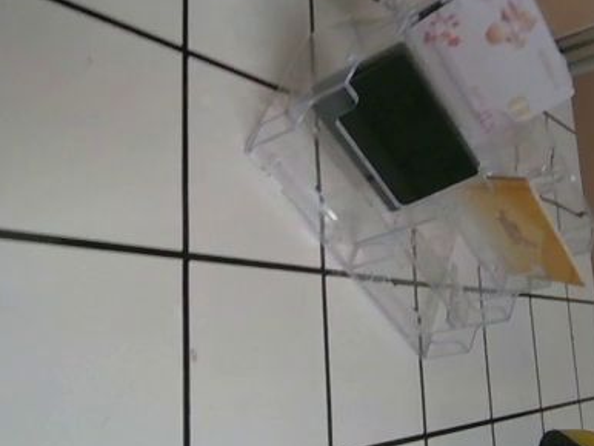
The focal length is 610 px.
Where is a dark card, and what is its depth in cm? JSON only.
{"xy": [403, 128], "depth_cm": 30.4}
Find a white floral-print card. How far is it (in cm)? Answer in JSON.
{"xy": [496, 17], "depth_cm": 29.7}
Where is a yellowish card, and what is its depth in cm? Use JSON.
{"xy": [527, 232], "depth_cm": 35.0}
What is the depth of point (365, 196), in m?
0.35
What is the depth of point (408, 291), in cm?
40.1
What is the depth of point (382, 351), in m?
0.37
